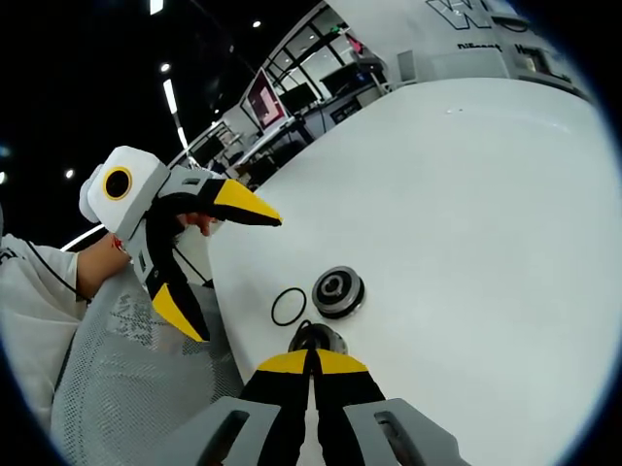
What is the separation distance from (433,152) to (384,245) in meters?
0.179

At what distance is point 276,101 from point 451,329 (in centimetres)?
78.0

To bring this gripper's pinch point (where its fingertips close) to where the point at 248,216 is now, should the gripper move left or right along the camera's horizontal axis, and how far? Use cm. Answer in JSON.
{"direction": "left", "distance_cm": 4.5}

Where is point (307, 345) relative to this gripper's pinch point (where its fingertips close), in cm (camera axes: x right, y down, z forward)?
(-0.8, 0.6, 1.0)

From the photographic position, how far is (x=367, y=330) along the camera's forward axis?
139 millimetres

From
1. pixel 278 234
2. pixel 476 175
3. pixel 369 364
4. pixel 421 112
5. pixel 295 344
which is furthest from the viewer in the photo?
pixel 421 112

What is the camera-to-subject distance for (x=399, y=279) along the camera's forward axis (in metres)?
0.152

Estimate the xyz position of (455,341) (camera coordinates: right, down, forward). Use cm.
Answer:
(8.9, 5.7, 9.7)

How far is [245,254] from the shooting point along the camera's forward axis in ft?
1.108

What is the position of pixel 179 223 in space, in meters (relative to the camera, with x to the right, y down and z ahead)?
(-0.146, -0.029, 0.190)

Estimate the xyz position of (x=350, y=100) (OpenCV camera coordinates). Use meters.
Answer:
(0.403, -1.601, 1.743)

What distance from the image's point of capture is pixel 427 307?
12.4 centimetres

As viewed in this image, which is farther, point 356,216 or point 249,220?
point 356,216

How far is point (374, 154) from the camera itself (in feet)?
1.065

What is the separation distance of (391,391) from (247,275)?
24.4 cm

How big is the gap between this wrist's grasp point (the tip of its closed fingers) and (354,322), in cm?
3.7

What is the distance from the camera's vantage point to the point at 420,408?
0.081 metres

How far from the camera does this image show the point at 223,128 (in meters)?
4.508

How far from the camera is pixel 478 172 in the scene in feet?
0.538

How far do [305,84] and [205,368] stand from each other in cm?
308.0

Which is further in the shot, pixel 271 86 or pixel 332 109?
pixel 332 109

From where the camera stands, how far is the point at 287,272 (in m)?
0.240

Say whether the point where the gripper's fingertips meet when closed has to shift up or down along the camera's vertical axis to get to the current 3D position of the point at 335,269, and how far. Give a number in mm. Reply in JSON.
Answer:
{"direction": "up", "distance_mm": 46}

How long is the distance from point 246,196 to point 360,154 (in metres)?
0.307

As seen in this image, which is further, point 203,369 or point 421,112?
point 421,112

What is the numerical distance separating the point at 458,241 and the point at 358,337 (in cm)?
11.2

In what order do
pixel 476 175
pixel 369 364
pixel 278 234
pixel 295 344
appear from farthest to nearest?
1. pixel 278 234
2. pixel 476 175
3. pixel 295 344
4. pixel 369 364
